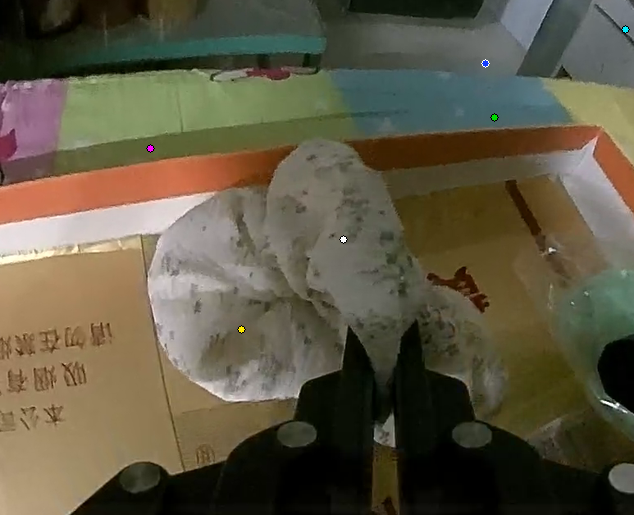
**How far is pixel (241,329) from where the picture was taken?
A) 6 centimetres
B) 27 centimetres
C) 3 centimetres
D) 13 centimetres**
D

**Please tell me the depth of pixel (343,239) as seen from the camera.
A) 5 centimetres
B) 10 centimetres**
B

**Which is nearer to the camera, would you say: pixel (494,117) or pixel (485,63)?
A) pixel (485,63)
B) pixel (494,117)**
B

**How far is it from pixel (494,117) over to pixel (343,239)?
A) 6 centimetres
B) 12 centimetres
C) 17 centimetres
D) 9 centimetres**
C

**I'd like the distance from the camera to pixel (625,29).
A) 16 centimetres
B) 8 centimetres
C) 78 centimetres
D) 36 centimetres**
C

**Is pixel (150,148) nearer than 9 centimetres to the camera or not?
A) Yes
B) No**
B

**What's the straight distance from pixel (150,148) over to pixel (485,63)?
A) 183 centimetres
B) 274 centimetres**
A

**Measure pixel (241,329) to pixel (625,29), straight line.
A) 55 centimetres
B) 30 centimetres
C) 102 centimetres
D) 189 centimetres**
C

